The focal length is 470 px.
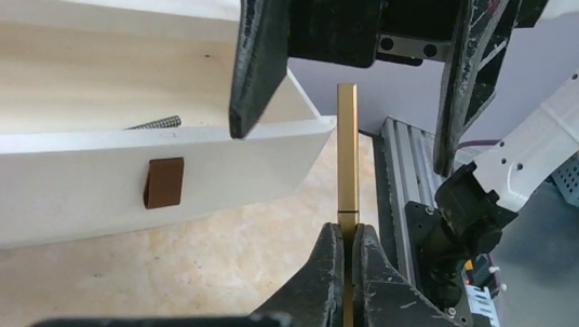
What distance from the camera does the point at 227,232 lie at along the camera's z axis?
0.540 metres

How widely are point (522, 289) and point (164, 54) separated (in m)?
0.565

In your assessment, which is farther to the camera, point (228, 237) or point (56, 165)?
point (228, 237)

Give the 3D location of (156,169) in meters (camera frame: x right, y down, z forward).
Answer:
(-0.078, 0.004, 0.290)

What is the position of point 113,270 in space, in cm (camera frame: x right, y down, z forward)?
(-16.5, 10.2, 46.4)

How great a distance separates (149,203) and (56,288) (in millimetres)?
196

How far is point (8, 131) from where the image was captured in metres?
0.331

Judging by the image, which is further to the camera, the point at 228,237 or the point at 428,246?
the point at 428,246

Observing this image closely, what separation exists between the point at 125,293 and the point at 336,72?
49.6 cm

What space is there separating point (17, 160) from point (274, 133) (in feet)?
0.484

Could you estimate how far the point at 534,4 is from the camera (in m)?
0.278

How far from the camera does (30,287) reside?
428mm

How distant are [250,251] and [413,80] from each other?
44.3cm

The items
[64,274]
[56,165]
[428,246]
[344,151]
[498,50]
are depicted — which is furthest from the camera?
[428,246]

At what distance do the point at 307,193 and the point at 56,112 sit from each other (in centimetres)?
34.4

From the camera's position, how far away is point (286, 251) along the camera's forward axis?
1.799 ft

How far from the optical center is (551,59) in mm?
745

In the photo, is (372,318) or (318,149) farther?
(318,149)

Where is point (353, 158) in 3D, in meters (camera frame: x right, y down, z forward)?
(0.021, -0.002, 0.146)

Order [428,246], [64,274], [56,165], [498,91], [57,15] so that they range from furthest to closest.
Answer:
[498,91]
[428,246]
[64,274]
[57,15]
[56,165]

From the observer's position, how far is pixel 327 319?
0.076 meters

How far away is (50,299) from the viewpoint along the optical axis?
1.397 feet

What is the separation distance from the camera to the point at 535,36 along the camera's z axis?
2.378ft
